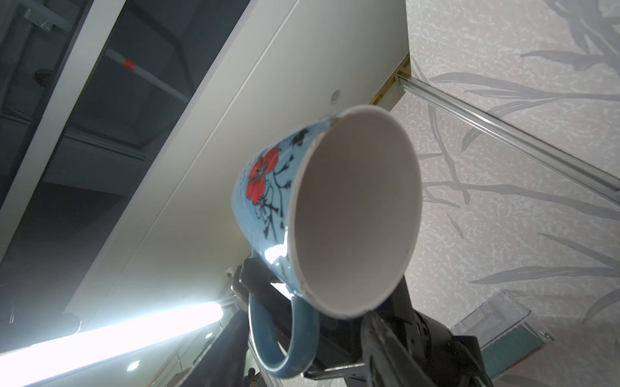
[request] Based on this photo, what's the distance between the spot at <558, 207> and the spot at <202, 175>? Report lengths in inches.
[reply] 75.0 inches.
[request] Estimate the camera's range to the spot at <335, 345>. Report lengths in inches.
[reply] 5.0 inches.
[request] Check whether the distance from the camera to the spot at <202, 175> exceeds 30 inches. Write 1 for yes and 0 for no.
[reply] 1
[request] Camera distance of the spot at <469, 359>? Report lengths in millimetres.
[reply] 202 millimetres.
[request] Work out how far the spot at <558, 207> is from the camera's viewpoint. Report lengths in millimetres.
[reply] 519 millimetres.
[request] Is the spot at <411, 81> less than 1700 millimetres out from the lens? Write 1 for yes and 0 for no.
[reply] 1
